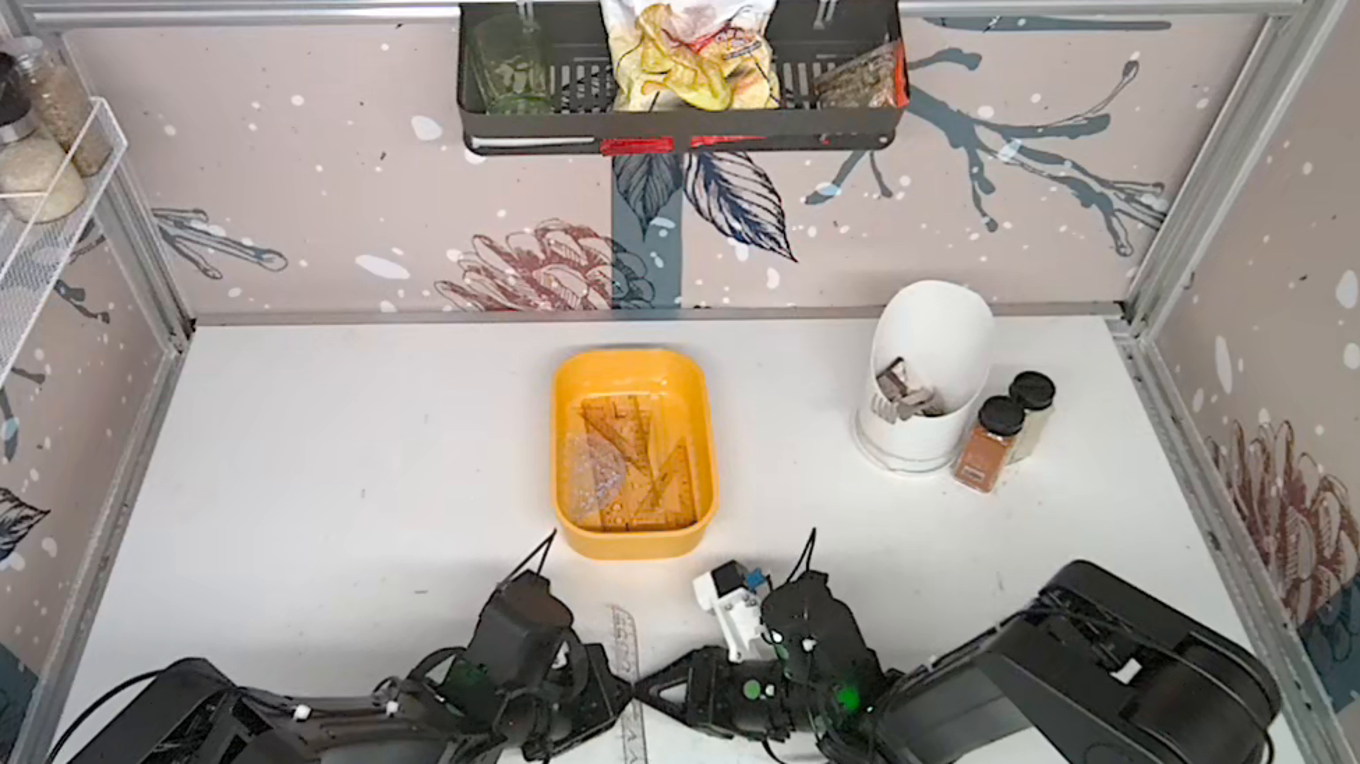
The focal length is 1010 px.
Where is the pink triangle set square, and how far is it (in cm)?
(660, 474), 107.7 cm
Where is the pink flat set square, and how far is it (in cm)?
(597, 469), 107.9 cm
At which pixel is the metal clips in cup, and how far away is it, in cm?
(897, 398), 104.7 cm
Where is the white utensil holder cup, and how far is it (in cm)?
(942, 332), 102.3 cm
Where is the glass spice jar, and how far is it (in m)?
(60, 98), 0.864 m
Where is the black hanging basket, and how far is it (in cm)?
(529, 77), 91.8 cm
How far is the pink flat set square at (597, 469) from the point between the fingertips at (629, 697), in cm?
26.0
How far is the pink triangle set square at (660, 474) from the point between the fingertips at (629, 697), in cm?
25.5
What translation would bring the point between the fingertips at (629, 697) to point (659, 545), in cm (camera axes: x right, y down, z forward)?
3.2, -12.0, 10.8
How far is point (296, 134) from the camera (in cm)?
109.8
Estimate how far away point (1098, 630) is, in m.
0.586
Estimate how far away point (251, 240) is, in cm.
120.2
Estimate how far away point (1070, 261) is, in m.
1.230
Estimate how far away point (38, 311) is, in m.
0.802
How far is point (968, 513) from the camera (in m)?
1.058
